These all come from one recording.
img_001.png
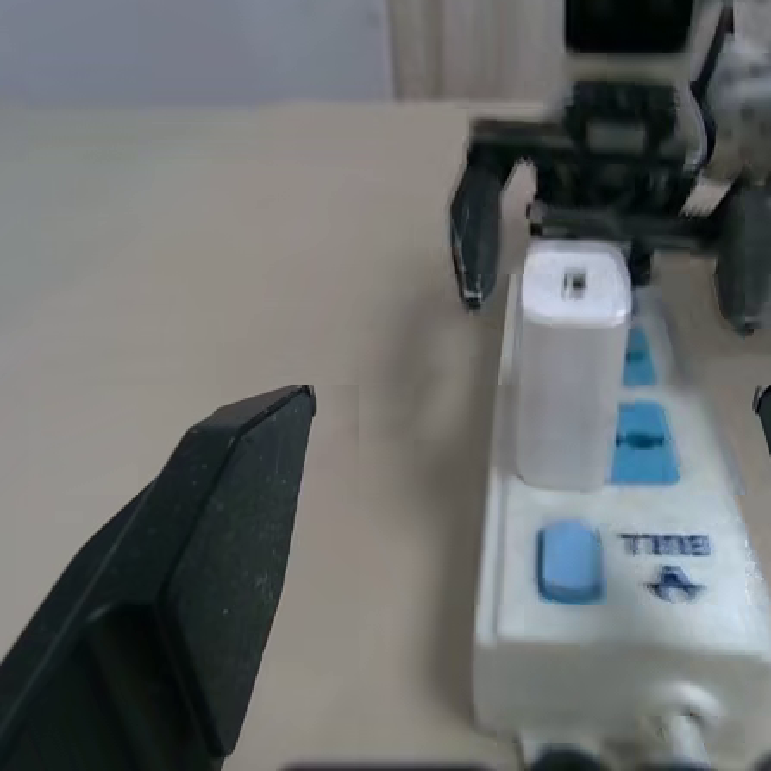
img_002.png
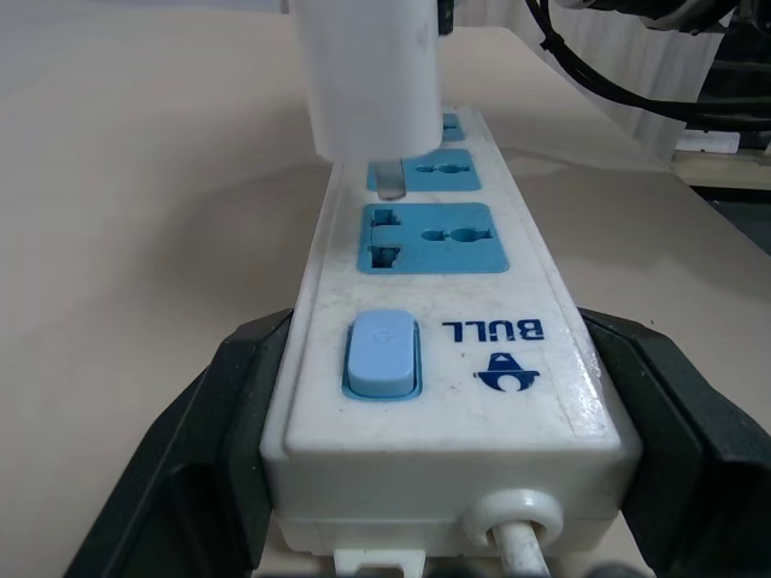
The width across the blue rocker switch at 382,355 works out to 1.2 centimeters.
